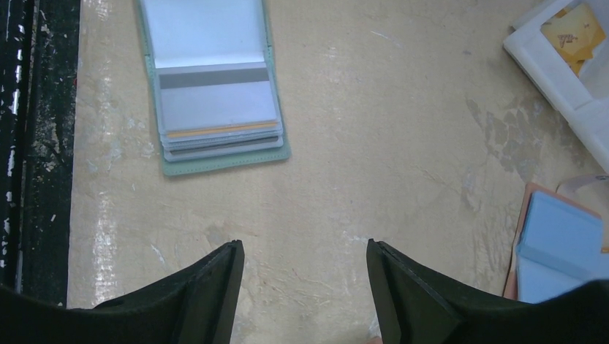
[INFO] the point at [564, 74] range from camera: 12 inches
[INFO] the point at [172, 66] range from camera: 10 inches
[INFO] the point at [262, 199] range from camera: 11 inches
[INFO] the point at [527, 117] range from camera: 14 inches
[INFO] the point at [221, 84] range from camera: 10 inches
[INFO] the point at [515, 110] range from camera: 14 inches
